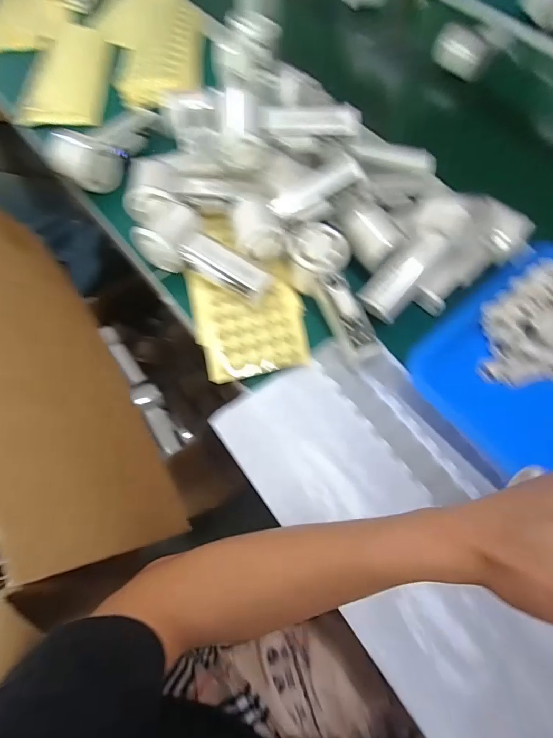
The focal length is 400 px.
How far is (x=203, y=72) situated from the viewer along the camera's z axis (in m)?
0.638

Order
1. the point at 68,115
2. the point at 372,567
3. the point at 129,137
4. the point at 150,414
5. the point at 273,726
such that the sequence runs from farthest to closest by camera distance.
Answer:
the point at 150,414 > the point at 68,115 > the point at 129,137 > the point at 273,726 > the point at 372,567

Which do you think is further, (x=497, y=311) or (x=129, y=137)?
(x=129, y=137)

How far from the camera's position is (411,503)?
0.361 metres

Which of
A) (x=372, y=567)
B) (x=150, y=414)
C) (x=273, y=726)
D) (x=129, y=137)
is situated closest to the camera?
(x=372, y=567)

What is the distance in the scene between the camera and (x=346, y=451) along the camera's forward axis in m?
0.388

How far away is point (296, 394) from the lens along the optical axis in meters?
0.403

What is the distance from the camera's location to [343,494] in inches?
14.77

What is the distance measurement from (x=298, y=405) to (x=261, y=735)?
310 mm

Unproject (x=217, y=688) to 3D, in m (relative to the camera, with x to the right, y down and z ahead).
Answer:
(-0.057, 0.309, 0.386)

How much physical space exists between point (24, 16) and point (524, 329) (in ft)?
3.070

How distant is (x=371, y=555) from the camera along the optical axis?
227 millimetres

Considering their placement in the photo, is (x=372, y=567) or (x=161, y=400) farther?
(x=161, y=400)

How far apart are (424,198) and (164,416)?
0.597m

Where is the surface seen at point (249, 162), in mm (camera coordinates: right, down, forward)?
(-30, -235, 454)

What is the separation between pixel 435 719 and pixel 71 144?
2.210 ft

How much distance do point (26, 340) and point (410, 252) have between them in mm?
406

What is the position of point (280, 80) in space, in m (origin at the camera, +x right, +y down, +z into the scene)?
(0.005, -0.342, 0.473)

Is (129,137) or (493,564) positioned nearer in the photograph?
(493,564)

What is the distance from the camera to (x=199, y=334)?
435mm

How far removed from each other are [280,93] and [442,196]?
231 millimetres

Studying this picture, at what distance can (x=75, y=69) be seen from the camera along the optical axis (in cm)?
64.3

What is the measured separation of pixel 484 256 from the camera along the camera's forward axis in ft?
1.433
